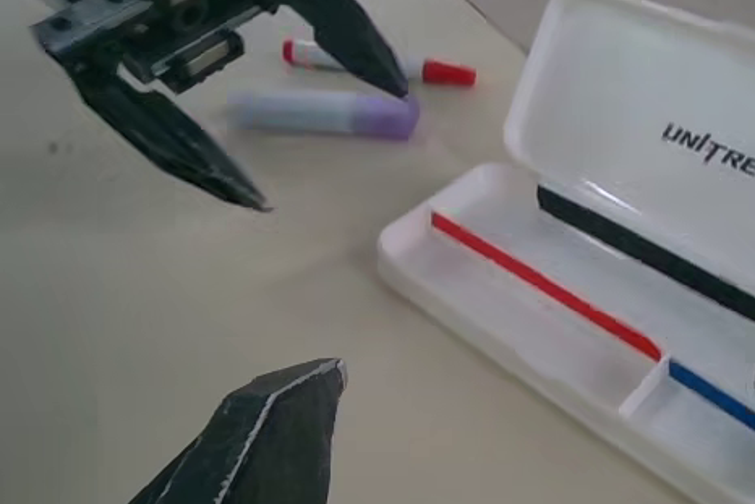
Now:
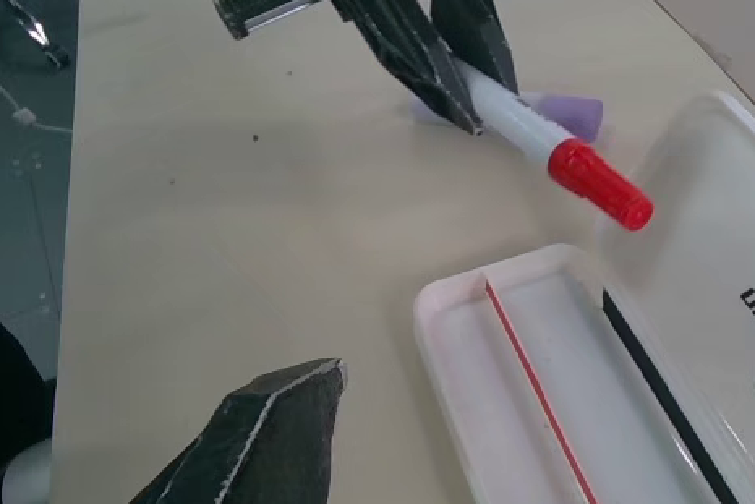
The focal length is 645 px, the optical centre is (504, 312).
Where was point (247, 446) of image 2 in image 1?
on the gripper
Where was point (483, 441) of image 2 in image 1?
hidden
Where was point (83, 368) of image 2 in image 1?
out of view
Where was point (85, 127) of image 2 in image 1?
out of view
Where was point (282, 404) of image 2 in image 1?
on the gripper
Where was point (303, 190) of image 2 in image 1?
[115, 189]
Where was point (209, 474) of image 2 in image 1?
on the gripper
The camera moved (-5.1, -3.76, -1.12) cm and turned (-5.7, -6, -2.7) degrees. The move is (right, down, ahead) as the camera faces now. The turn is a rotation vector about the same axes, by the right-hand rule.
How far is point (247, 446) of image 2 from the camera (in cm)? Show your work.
Match in image 1: it moves with the camera, so can't triangulate
Depth ~ 6.7 cm
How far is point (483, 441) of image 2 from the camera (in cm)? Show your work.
Match in image 1: hidden, so can't triangulate
Depth ~ 25.3 cm
